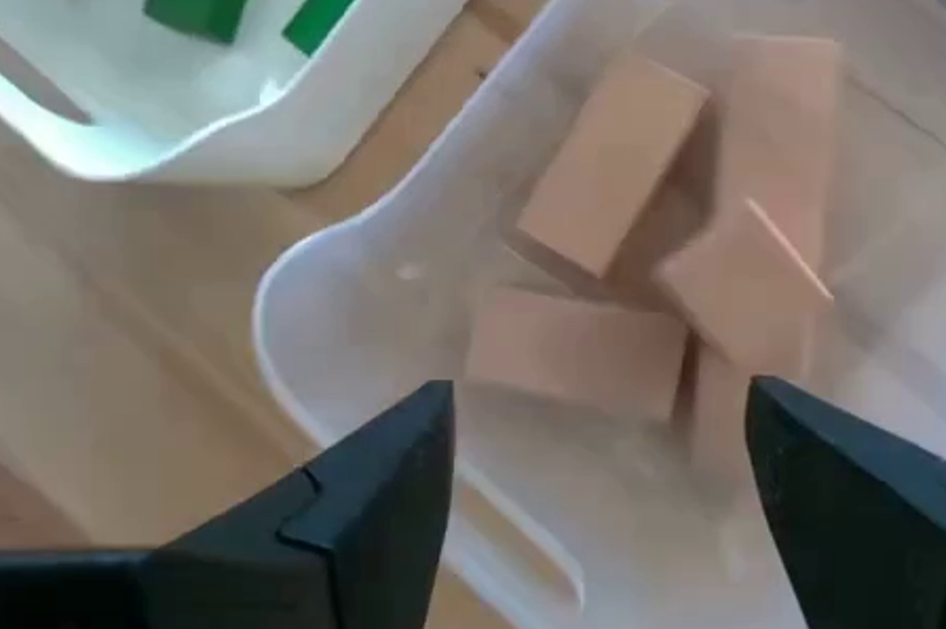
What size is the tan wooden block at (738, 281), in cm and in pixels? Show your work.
True size ≈ 3.3 cm
Edges: (699, 234), (790, 343)
Apparent size = √((790 - 699)² + (343 - 234)²) = 142 px
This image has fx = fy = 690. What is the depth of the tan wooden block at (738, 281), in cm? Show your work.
Depth = focal length · true size / apparent size = 690 · 3.3 / 142 = 16.0 cm
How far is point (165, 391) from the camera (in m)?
0.235
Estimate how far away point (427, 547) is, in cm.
8.8
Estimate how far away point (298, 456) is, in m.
0.228
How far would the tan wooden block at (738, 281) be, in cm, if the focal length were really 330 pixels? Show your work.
Depth = focal length · true size / apparent size = 330 · 3.3 / 142 = 7.7 cm
